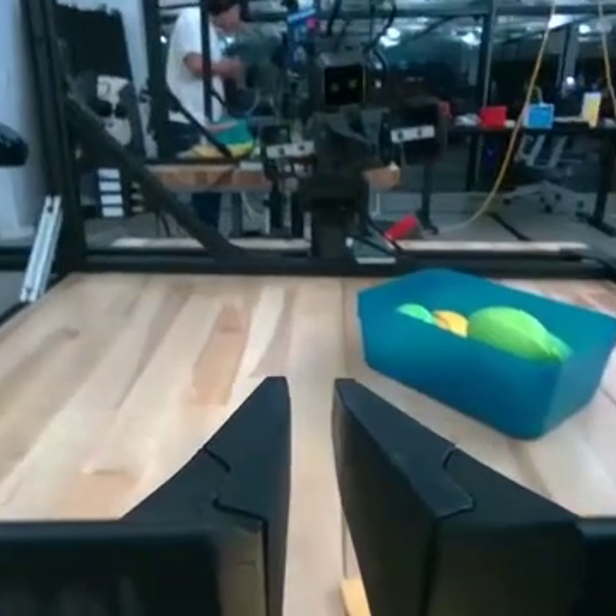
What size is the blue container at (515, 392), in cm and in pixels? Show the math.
Physical size ≈ 19.2 cm
Edge pixels: (359, 318), (596, 386)
Apparent size = √((596 − 359)² + (386 − 318)²) = 247 px
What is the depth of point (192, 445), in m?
0.404
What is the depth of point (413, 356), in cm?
45.9
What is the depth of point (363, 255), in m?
0.756
